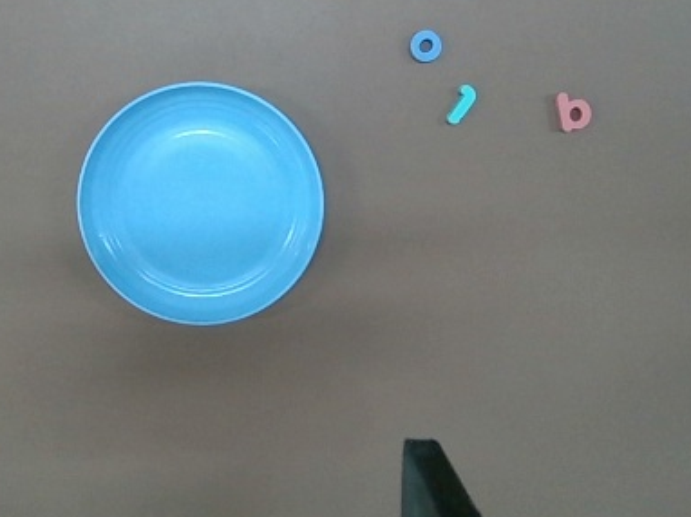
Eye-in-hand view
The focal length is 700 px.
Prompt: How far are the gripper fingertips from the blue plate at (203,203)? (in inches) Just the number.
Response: 16.6

